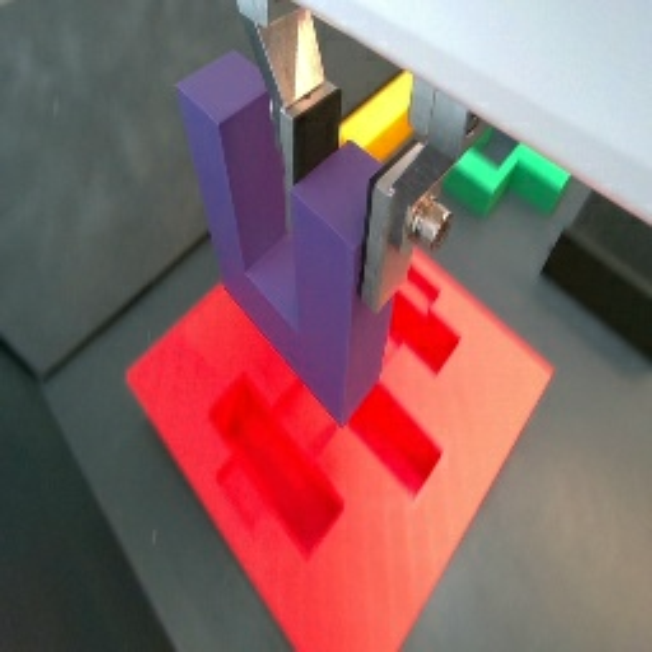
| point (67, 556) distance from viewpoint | 24.5 centimetres |
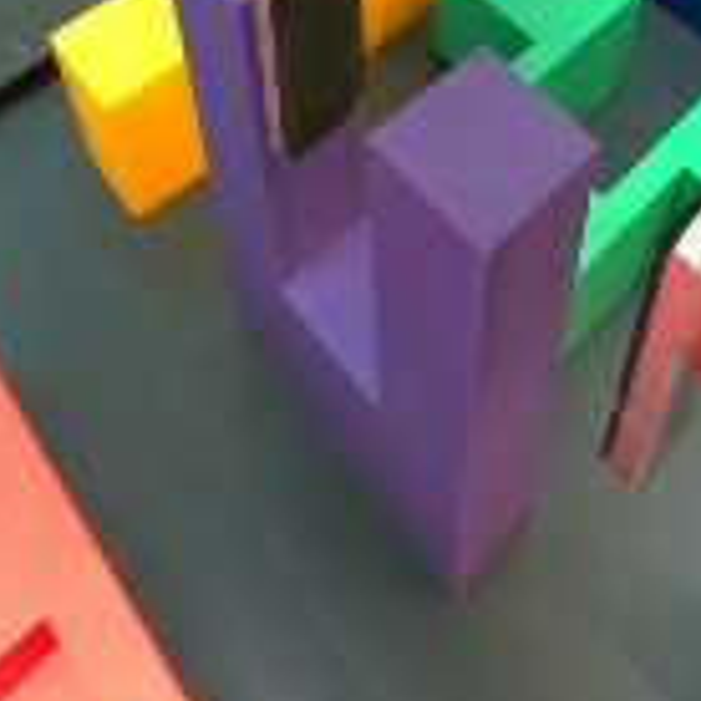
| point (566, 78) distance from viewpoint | 27.1 centimetres |
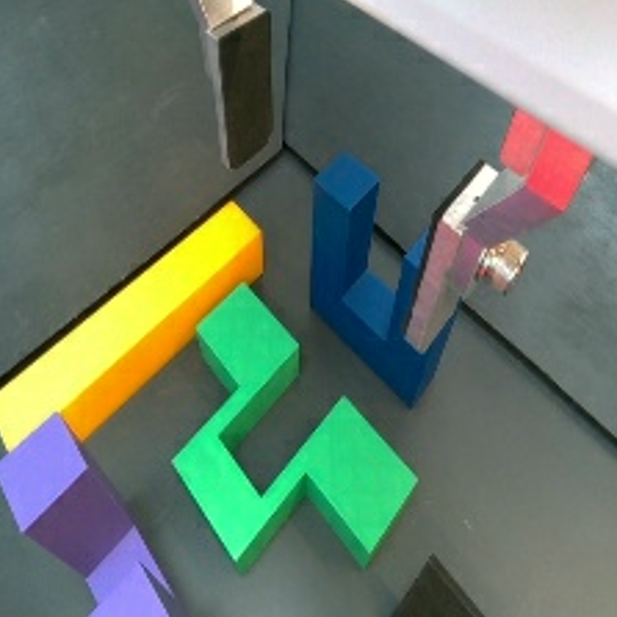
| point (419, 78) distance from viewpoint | 33.4 centimetres |
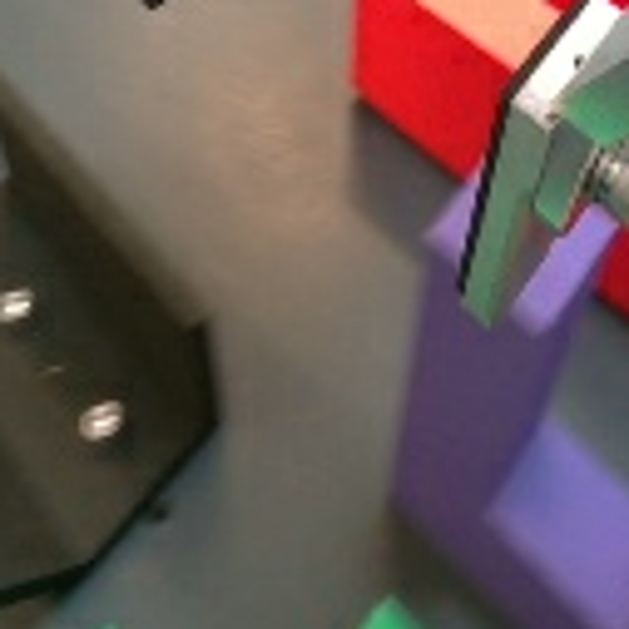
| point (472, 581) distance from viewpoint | 24.0 centimetres |
